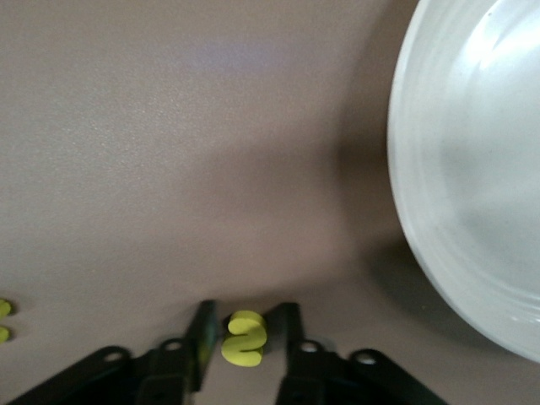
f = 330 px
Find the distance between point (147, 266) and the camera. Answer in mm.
153 mm.
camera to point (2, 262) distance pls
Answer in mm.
153 mm.
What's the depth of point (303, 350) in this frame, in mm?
115 mm.
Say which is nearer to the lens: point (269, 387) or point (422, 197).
Point (422, 197).
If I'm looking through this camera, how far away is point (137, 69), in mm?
137 mm.
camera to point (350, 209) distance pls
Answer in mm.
145 mm.
